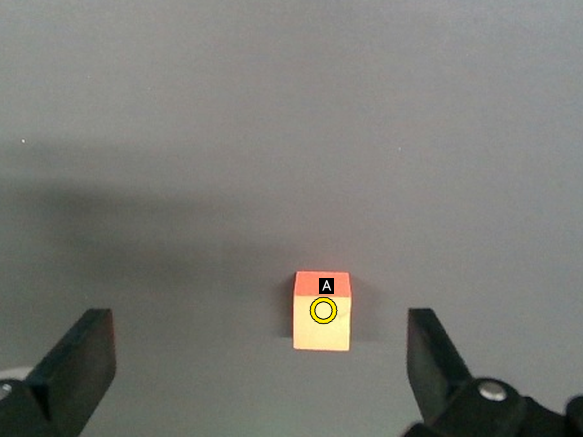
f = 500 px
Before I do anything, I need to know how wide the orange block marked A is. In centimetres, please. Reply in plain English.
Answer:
Roughly 6.1 cm.
